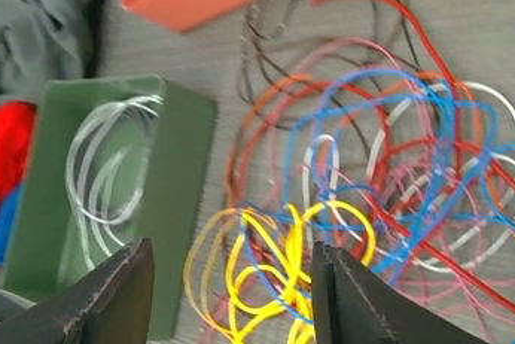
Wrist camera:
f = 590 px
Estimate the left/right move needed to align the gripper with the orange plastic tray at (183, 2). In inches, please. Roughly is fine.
left 2 in
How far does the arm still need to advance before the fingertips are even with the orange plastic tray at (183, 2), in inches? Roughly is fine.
13 in
